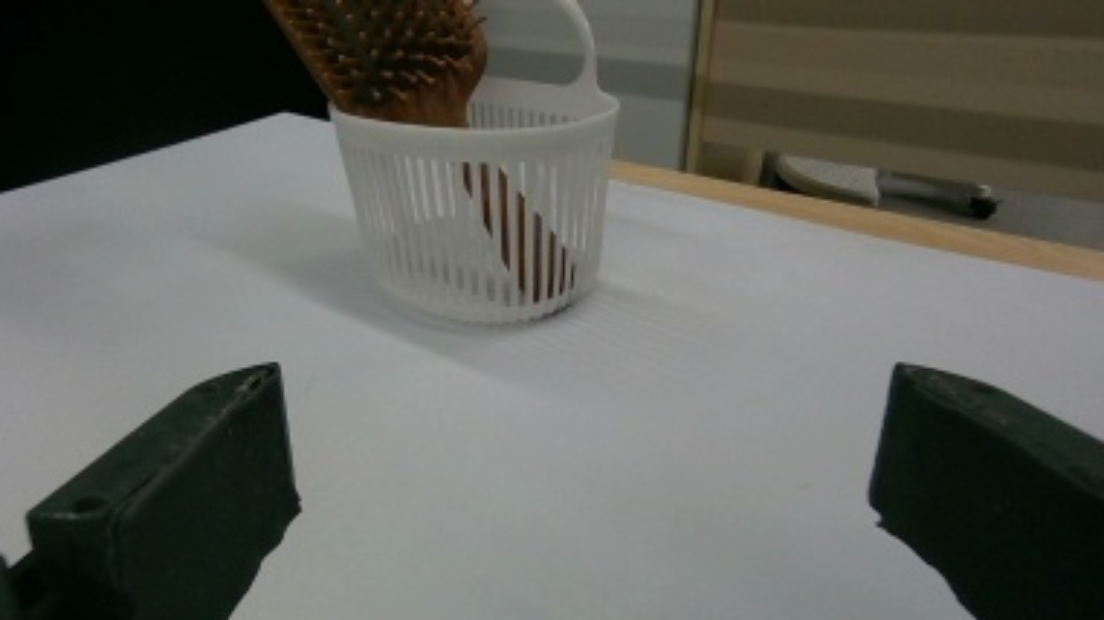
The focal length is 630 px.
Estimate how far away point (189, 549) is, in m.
0.07
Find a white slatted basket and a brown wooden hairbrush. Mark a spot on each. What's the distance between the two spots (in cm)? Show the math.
White slatted basket: at (470, 218), depth ≈ 26.7 cm
Brown wooden hairbrush: at (389, 50), depth ≈ 27.5 cm
Difference in the image plane ≈ 8.4 cm
Depth difference = 27.5 − 26.7 = 0.8 cm
Distance = √(difference in the image plane² + depth difference²) = √(8.4² + 0.8²) = 8.4 cm
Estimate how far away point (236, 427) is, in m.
0.08
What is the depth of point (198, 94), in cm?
105.7
